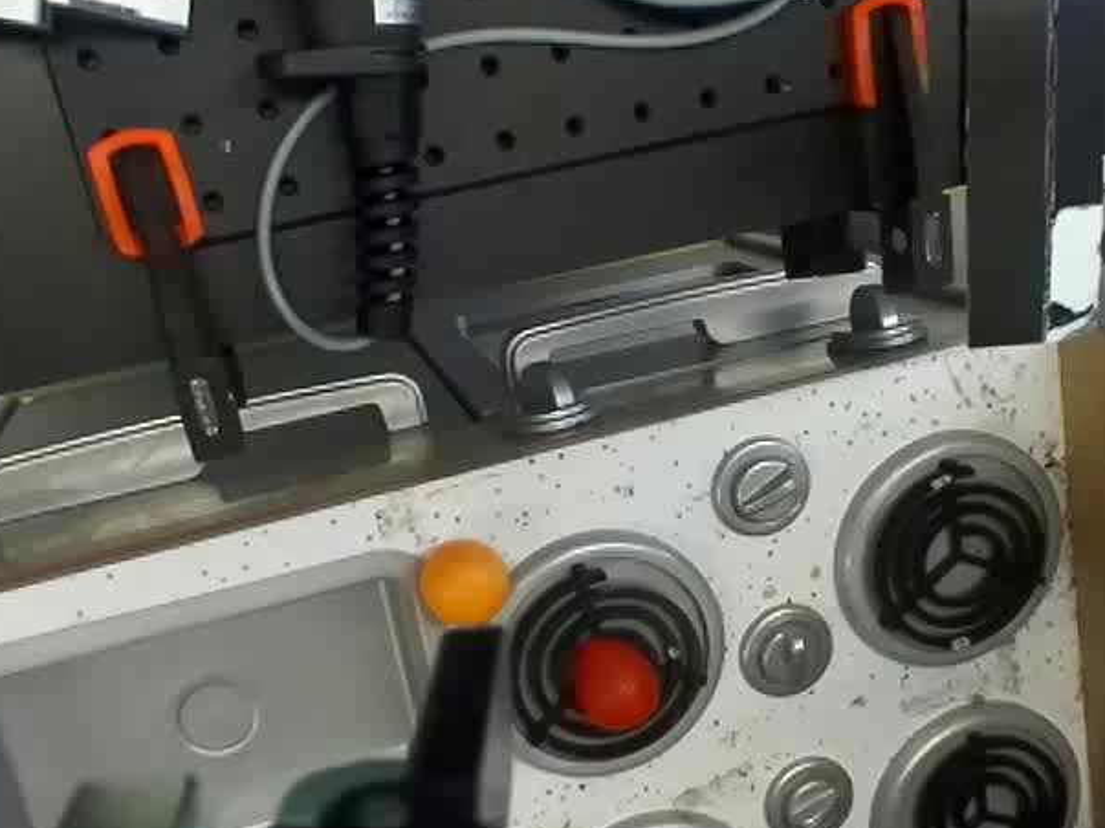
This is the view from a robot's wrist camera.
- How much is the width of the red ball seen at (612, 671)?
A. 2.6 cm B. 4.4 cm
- B.
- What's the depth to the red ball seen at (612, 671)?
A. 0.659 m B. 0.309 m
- A.
